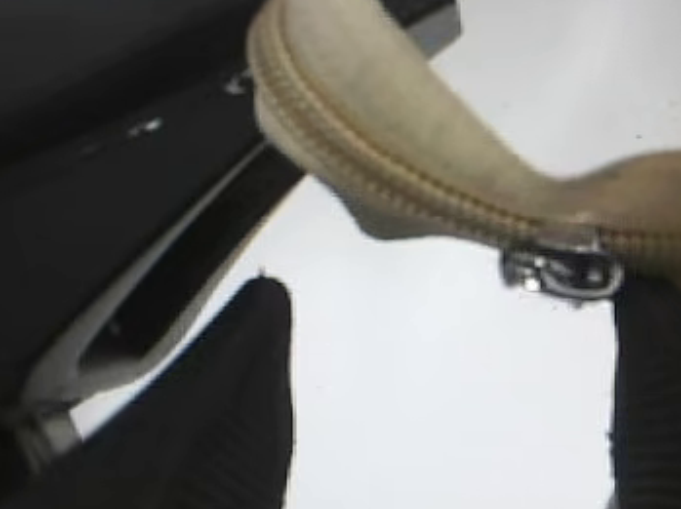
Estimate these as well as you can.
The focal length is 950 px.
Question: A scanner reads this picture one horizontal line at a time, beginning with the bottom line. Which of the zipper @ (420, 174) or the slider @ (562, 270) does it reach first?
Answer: the slider

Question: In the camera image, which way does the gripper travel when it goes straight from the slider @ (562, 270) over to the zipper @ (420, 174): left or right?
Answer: left

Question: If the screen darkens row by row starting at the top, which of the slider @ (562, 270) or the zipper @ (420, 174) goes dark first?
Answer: the zipper

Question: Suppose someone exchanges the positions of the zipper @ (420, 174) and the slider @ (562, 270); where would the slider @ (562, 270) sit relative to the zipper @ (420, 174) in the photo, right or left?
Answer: left

